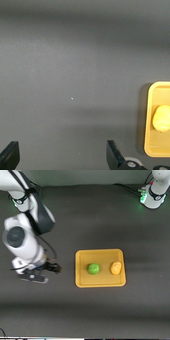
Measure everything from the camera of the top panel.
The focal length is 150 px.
**Question:** From the fingertips, how far forward (along the gripper axis) is the potato at pixel (163, 118)?
**Answer:** About 317 millimeters along the axis.

**Question:** Should the hand be moved left or right to match up with the potato at pixel (163, 118)?
**Answer:** From what I can see, right.

